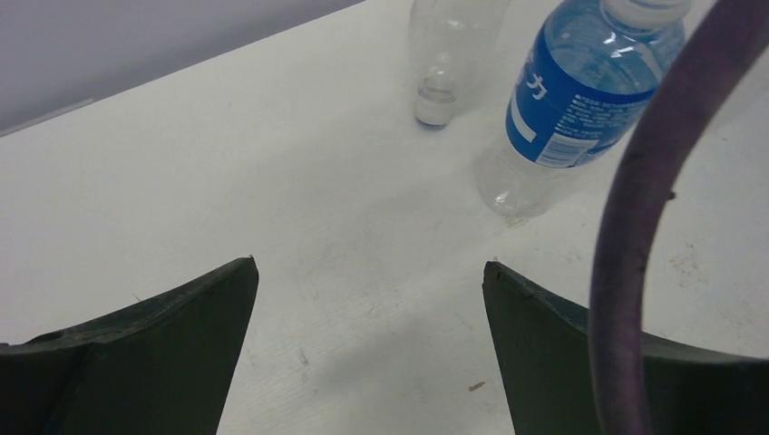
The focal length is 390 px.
If the gripper swept sideways toward the blue-labelled bottle seen at (x=607, y=47), which of its sides, left or right, would the gripper reach last, as seen from the camera?
Options: left | right
right

A hand reaching in from which edge of the photo is less likely to knock the label seen at (x=569, y=120), right or left?
Options: right | left
left

Would pushing the blue-labelled bottle seen at (x=607, y=47) toward the gripper mean moving it rightward in the camera's view?
Options: no | yes
no

To spot the label seen at (x=569, y=120) near the end of an edge-to-edge sweep of the photo, should the sweep begin at the right or left edge?
Options: right | left
left

